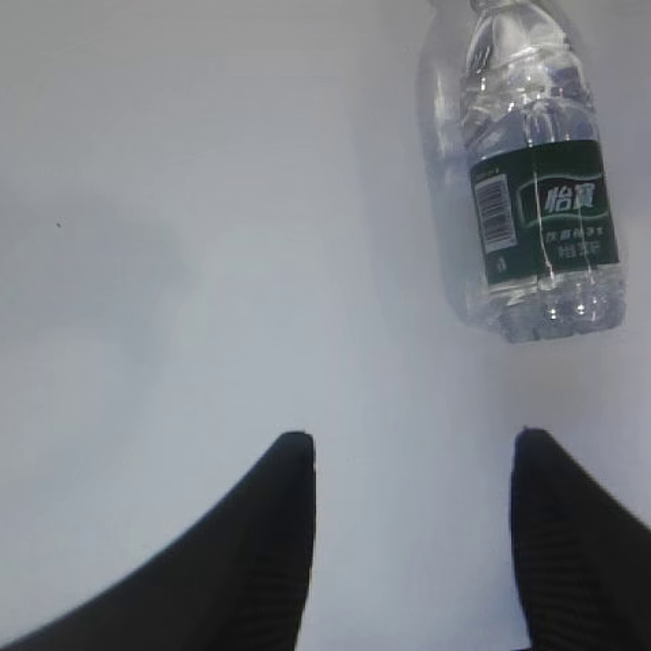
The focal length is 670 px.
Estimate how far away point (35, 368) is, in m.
0.325
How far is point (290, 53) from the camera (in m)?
0.333
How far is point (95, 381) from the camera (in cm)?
32.6
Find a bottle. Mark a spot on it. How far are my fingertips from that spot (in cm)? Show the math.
Where the fingertips would meet: at (414, 478), depth ≈ 12.0 cm
Bottle: at (554, 274), depth ≈ 27.9 cm
Forward = object depth - fingertip depth = 27.9 - 12.0 = 15.9 cm
Right of the fingertips ≈ 6.1 cm
Down from the fingertips ≈ -4.4 cm
Distance = sqrt(forward^2 + right^2 + down^2) = sqrt(15.9^2 + 6.1^2 + (-4.4)^2) = 17.6 cm
